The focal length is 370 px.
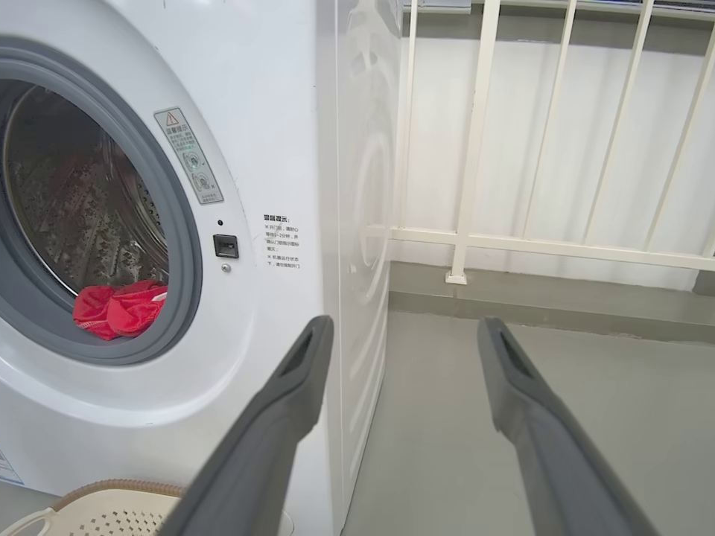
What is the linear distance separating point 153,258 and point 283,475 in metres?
0.813

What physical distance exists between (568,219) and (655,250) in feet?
1.037

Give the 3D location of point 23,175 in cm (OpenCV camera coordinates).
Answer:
(-44.5, -12.4, 51.1)

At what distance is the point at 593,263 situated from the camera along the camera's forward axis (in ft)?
3.718

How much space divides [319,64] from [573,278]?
3.907 feet

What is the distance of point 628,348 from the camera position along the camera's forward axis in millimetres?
907

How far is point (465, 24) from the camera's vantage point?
92.6 cm

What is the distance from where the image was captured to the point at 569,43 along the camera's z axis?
36.03 inches

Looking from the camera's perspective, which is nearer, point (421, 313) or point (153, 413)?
point (153, 413)

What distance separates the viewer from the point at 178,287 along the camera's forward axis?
0.379m

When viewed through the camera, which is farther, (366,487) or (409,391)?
(409,391)

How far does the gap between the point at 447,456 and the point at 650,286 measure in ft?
3.189

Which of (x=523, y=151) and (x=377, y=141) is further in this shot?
(x=523, y=151)

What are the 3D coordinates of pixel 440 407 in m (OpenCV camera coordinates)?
(0.172, 0.290, 0.746)

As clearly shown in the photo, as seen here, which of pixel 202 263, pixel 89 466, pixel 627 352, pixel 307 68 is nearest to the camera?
pixel 307 68

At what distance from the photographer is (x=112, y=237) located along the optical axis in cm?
72.7

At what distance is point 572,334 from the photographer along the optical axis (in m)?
0.977

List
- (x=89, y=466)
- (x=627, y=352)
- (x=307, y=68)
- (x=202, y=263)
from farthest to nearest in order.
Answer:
1. (x=627, y=352)
2. (x=89, y=466)
3. (x=202, y=263)
4. (x=307, y=68)

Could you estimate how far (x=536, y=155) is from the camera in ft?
3.375

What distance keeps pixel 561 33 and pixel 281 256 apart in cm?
104.9

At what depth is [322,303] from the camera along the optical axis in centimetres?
33.4

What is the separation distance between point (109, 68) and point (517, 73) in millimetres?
999

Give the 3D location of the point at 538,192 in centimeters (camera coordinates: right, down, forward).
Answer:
(54.7, -22.9, 105.6)
